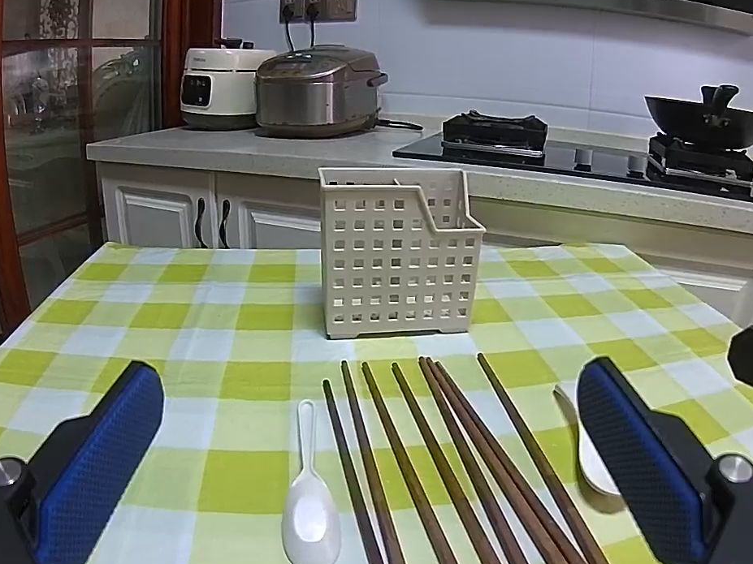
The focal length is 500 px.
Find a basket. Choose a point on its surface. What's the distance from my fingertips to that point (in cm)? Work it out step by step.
Where the fingertips would meet: at (370, 356), depth ≈ 13.1 cm
Basket: at (402, 234), depth ≈ 43.7 cm
Ahead = object depth - fingertip depth = 43.7 - 13.1 = 30.6 cm
Right of the fingertips ≈ 2.8 cm
Down from the fingertips ≈ -2.6 cm
Total distance = √(ahead² + right² + down²) = √(30.6² + 2.8² + (-2.6)²) = 30.8 cm
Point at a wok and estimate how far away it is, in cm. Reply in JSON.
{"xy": [708, 124], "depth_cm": 79.0}
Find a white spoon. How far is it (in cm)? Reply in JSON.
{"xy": [312, 527], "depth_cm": 23.4}
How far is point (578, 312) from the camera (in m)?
0.520
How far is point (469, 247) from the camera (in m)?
0.451
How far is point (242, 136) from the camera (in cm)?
114.1
